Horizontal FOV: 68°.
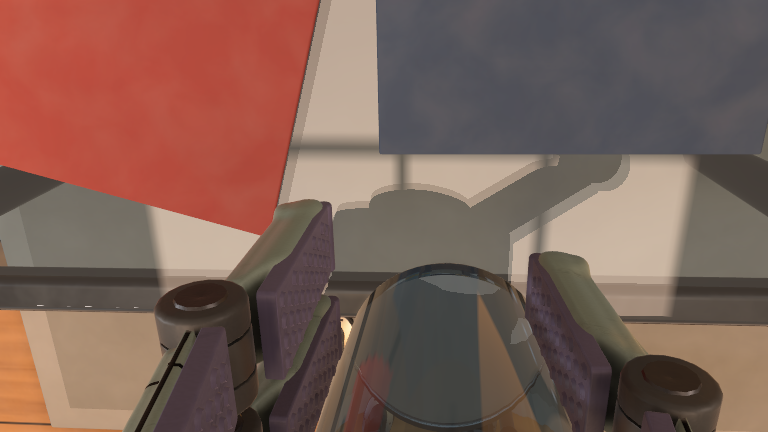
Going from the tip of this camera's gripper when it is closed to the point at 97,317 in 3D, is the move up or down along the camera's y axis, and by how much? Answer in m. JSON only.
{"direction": "down", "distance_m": 0.154}

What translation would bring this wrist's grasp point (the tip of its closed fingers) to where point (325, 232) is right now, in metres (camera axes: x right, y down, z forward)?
(-0.025, -0.019, 0.005)

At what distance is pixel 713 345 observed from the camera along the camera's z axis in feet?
3.059

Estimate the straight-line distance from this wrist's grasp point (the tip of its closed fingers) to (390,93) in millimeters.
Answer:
312

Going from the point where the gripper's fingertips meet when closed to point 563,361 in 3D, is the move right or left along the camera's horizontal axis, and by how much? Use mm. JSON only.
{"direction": "right", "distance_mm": 24}

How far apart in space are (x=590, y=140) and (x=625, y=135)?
0.082 feet

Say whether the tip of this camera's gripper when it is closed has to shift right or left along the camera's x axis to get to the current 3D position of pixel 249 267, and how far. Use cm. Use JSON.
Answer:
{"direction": "left", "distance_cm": 3.6}

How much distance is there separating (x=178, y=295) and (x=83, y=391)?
1142 mm

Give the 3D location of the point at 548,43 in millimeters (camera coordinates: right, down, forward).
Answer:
(115, -121, 401)

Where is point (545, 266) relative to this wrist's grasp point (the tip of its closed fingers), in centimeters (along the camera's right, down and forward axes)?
(2.6, -1.2, 0.2)

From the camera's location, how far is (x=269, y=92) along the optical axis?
427 mm

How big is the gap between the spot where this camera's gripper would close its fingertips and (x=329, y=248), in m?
0.029

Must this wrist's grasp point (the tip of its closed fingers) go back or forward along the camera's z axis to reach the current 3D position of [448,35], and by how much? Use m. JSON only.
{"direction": "forward", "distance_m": 0.274}

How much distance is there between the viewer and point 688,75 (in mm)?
402

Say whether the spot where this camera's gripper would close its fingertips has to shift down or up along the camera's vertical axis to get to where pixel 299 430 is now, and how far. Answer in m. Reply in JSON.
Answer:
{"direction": "down", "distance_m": 0.020}

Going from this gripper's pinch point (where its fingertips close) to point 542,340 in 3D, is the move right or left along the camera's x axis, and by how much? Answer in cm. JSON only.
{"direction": "right", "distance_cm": 2.5}

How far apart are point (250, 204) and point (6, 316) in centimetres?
83.6

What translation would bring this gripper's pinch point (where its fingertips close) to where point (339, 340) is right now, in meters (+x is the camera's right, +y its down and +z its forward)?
(-0.023, 0.010, 0.021)

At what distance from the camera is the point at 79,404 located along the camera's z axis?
3.516 ft

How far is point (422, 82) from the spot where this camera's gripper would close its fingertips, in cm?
31.1
